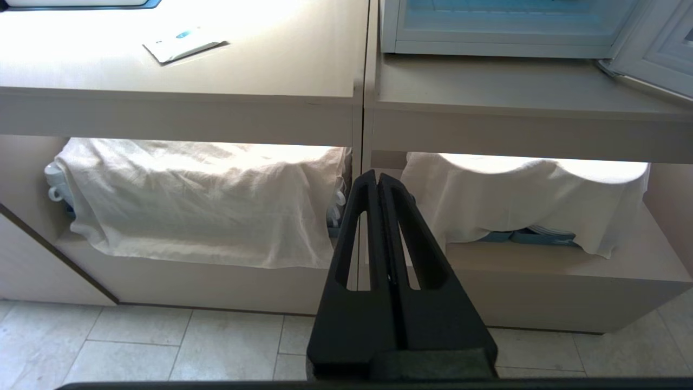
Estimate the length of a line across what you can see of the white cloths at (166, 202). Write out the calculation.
Actual size ≈ 73.4 cm
Edges: (50, 198), (335, 208)
Size in the image = √((335 - 50)² + (208 - 198)²) = 285 px
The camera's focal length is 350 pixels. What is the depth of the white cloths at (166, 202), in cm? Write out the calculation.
Distance from the camera = focal length × actual size / size in the image = 350 × 73.4 / 285 = 90.1 cm
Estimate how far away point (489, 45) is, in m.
0.555
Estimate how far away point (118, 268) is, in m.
1.032
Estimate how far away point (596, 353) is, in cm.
115.3
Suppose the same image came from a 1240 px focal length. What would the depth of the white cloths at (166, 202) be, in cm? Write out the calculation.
Distance from the camera = focal length × actual size / size in the image = 1240 × 73.4 / 285 = 319.4 cm
